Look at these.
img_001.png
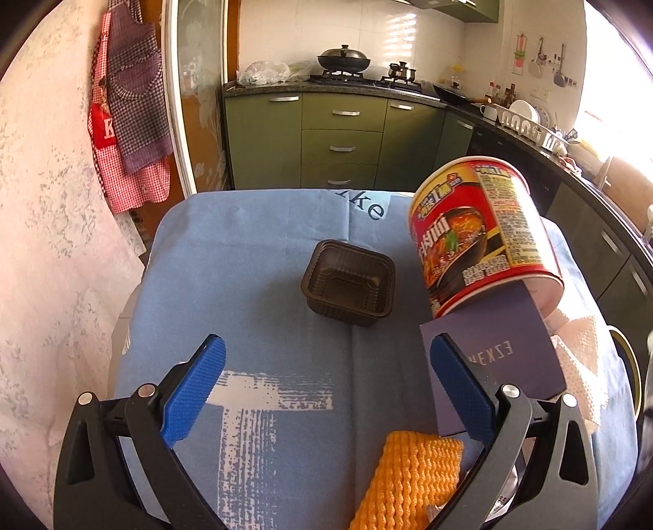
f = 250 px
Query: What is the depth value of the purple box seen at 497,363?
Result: roughly 10.7 cm
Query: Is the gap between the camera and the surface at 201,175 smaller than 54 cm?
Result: no
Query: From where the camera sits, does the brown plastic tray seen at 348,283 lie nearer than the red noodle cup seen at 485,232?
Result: no
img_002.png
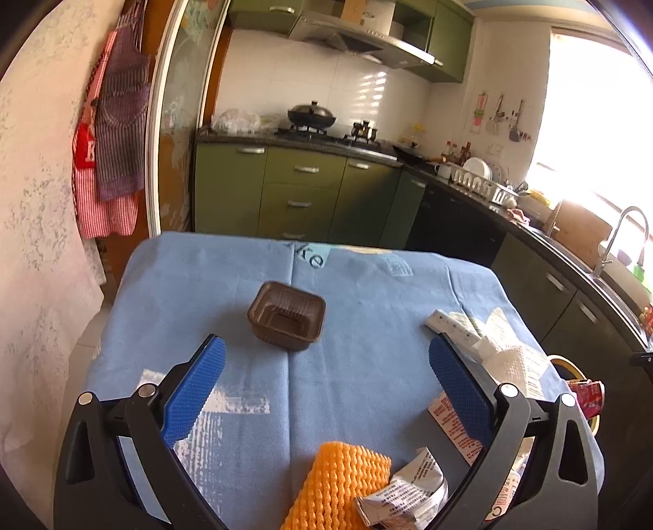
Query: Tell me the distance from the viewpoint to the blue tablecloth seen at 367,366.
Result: roughly 23.7 cm
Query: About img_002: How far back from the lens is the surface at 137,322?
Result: roughly 20.8 cm
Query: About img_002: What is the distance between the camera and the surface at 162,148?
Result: roughly 68.9 cm
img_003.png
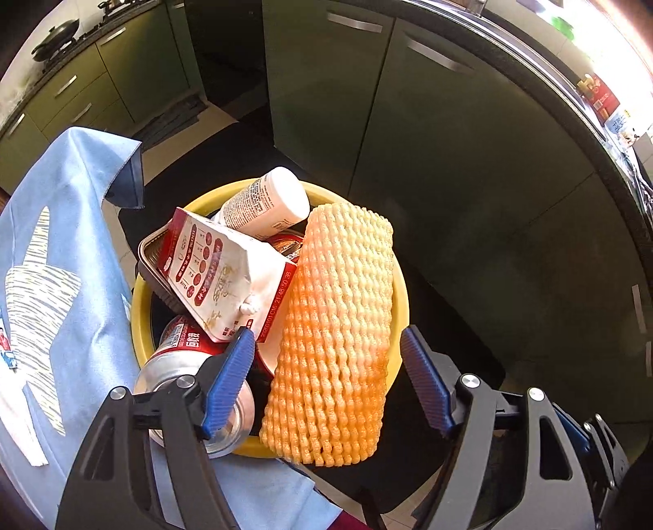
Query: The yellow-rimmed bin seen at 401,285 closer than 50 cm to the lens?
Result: yes
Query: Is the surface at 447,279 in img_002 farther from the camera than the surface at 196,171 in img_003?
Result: no
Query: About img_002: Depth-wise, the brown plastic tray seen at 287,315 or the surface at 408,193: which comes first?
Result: the brown plastic tray seen at 287,315
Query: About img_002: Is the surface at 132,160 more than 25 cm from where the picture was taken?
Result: yes
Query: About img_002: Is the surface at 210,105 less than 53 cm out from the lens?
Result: no
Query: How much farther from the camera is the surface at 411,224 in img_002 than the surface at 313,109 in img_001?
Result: 32.9 cm
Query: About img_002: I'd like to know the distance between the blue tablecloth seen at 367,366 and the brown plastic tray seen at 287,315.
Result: roughly 10.2 cm
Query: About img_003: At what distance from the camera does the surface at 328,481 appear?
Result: roughly 63.7 cm
